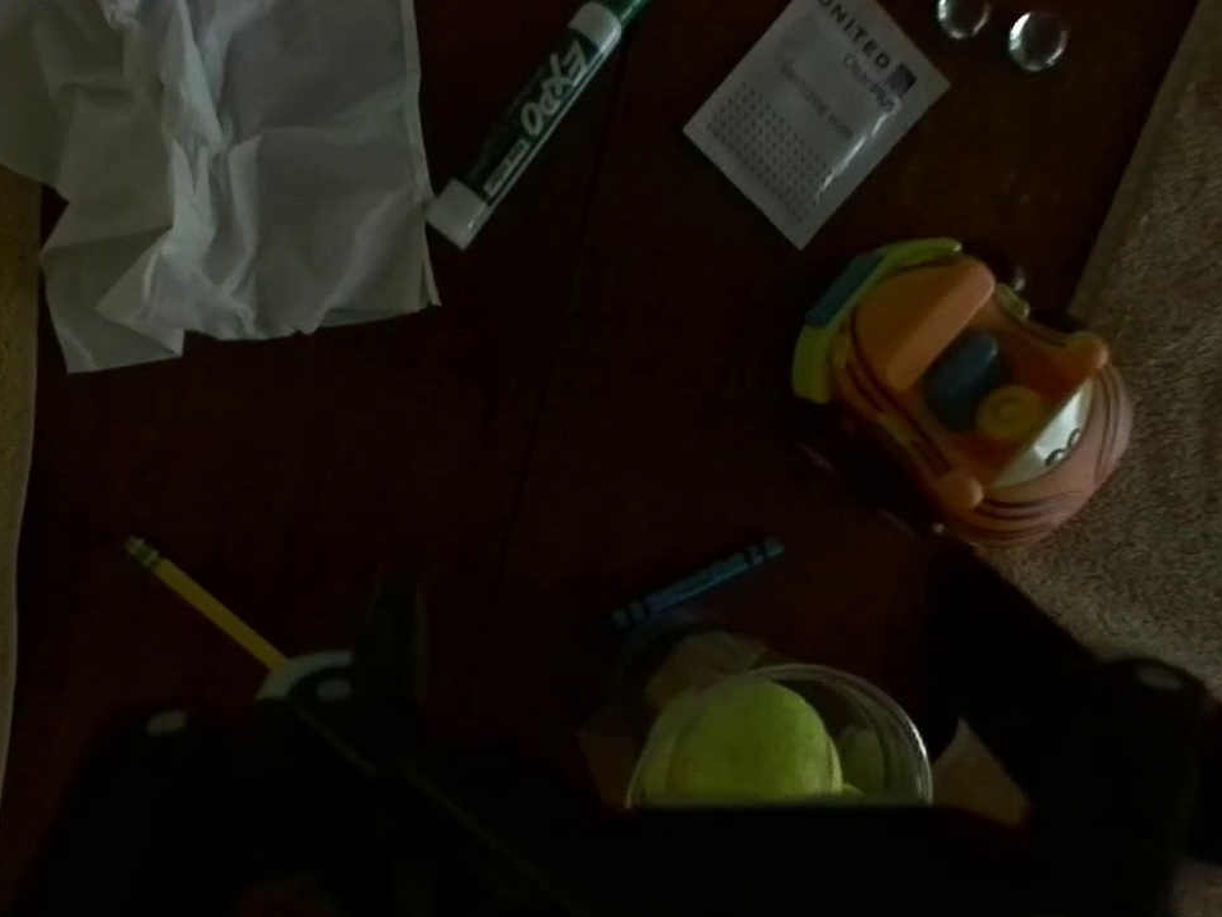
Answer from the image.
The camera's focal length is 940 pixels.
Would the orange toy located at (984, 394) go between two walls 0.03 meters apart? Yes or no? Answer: No.
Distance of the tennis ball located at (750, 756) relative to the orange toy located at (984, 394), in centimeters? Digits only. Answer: 14.5
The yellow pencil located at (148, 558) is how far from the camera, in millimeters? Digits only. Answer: 354
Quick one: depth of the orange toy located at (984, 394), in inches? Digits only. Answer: 12.5
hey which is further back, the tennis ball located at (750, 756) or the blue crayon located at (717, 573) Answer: blue crayon
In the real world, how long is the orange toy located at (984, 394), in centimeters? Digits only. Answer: 11.4
